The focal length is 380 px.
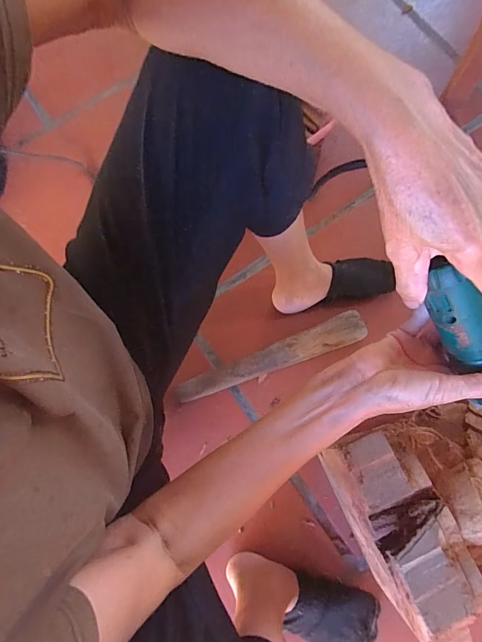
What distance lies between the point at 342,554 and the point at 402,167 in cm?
57.5

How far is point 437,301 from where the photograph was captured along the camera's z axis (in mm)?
274

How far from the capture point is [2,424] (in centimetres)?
22.7

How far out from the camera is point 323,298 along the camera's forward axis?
662 millimetres

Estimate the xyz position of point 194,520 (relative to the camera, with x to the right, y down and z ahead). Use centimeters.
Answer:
(-3.6, 16.4, 29.9)

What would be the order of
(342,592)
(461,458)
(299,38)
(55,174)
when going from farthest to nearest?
1. (55,174)
2. (342,592)
3. (461,458)
4. (299,38)

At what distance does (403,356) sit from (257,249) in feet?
1.574

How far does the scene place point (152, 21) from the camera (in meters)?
0.264

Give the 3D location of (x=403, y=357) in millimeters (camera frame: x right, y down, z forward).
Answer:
(151, 36, 337)

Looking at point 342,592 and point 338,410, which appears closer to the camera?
point 338,410

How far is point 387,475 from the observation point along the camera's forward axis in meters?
0.326

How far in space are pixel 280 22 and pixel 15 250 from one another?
0.653 feet

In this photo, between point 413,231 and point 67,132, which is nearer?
point 413,231

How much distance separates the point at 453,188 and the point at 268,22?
0.454ft

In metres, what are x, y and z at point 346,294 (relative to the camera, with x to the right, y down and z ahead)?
(0.195, -0.042, 0.682)

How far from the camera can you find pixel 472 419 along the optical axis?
391 millimetres

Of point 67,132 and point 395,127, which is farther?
point 67,132

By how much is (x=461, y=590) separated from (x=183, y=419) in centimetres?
45.8

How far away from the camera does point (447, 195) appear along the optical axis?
0.729ft

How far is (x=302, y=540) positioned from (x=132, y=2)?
25.52 inches

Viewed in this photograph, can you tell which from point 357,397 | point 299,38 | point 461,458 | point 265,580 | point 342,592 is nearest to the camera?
point 299,38

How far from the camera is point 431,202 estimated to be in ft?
0.733

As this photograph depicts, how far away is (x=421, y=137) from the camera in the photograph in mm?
217
